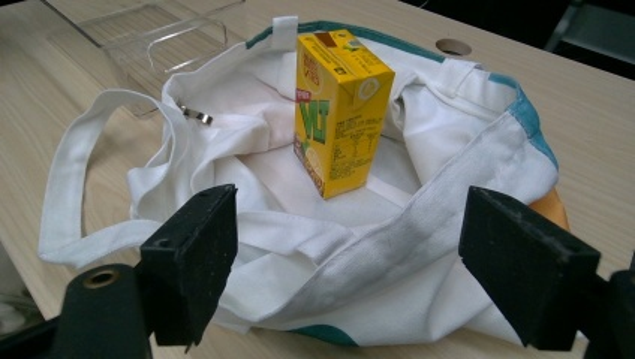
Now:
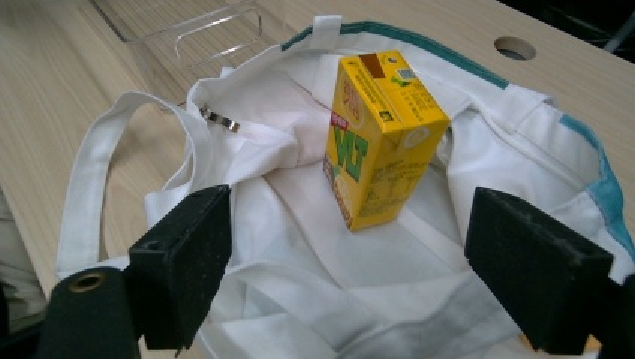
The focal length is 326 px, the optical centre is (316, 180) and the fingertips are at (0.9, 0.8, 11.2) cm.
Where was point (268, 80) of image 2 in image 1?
[236, 80]
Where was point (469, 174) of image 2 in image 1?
[423, 133]
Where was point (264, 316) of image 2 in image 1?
[251, 261]
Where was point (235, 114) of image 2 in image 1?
[208, 110]
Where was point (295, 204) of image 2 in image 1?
[271, 182]
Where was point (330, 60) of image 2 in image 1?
[290, 57]
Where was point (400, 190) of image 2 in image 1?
[363, 150]
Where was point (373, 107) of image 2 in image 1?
[329, 65]
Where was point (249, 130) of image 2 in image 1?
[222, 121]
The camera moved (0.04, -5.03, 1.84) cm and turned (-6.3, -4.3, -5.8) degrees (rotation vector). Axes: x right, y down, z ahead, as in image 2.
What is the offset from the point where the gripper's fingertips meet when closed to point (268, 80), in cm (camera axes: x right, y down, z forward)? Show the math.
In image 1: (236, 80)
Lens distortion: small
With the camera's turn undone = (236, 80) rotated by (6.3, 4.3, 5.8) degrees = (271, 34)
Shift in y = 34 − 80 = -46 px
Pixels from centre = 34 − 180 = -146 px
Depth = (focal length × move down − pixels from centre × move ahead) / shift = (326 × (-5.03) − (-146) × 1.84) / (-46) = (-1639.78 − (-268.64)) / (-46) = -1371.14 / (-46) = 29.8 cm
Right of the camera = (x − centre x) × depth / focal length = (268 − 316) × 29.8 / 326 = -4.4 cm
Down from the camera = (y − centre y) × depth / focal length = (80 − 180) × 29.8 / 326 = -9.1 cm
From the fingertips = (right, down, depth) − fingertips = (-4.4, -9.1, 29.8) − (0.9, 0.8, 11.2) = (-5.3, -9.9, 18.6) cm
Between the fingers? no
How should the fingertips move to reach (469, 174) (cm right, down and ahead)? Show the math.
In image 1: (423, 133)
Lens distortion: small
With the camera's turn undone = (423, 133) rotated by (6.3, 4.3, 5.8) degrees = (460, 107)
Shift in y = 107 − 174 = -67 px
Pixels from centre = 107 − 180 = -73 px
Depth = (focal length × move down − pixels from centre × move ahead) / shift = (326 × (-5.03) − (-73) × 1.84) / (-67) = (-1639.78 − (-134.32)) / (-67) = -1505.46 / (-67) = 22.5 cm
Right of the camera = (x − centre x) × depth / focal length = (469 − 316) × 22.5 / 326 = 10.6 cm
Down from the camera = (y − centre y) × depth / focal length = (174 − 180) × 22.5 / 326 = -0.4 cm
From the fingertips = (right, down, depth) − fingertips = (10.6, -0.4, 22.5) − (0.9, 0.8, 11.2) = (9.7, -1.2, 11.3) cm
Between the fingers? no
